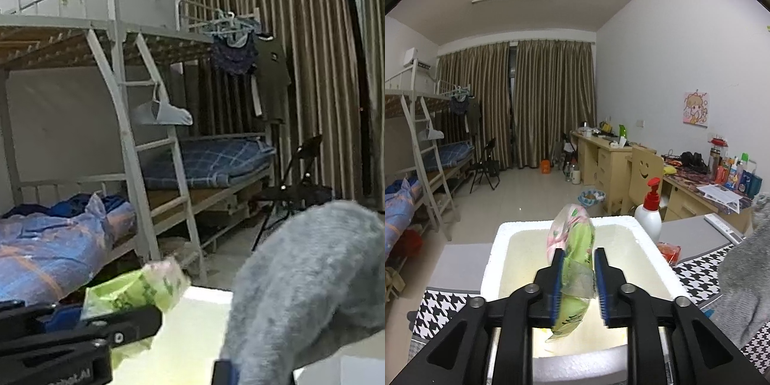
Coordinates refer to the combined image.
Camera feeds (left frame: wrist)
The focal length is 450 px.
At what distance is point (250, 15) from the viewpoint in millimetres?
3733

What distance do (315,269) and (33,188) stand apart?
9.125 feet

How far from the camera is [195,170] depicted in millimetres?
3344

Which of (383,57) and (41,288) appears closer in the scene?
(41,288)

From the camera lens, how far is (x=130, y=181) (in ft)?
6.87

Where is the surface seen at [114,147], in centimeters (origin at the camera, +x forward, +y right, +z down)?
(343.8, -60.9, -35.5)

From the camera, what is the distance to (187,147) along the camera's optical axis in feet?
12.40

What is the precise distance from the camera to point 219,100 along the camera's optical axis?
4.09 metres

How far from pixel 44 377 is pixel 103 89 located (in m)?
3.38

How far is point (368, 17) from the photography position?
3276 millimetres

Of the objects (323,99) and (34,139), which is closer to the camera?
(34,139)

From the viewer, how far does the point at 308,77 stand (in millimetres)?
3644

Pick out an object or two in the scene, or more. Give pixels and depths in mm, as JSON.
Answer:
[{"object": "grey fuzzy sock", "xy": [309, 288], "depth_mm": 93}]

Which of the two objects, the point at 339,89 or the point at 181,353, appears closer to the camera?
the point at 181,353

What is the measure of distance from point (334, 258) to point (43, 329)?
0.17 m

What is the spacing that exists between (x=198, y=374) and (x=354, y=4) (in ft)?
12.63

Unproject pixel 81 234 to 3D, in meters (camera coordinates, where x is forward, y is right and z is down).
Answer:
(1.639, -0.418, 0.151)

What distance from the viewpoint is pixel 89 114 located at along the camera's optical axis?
322.8 cm
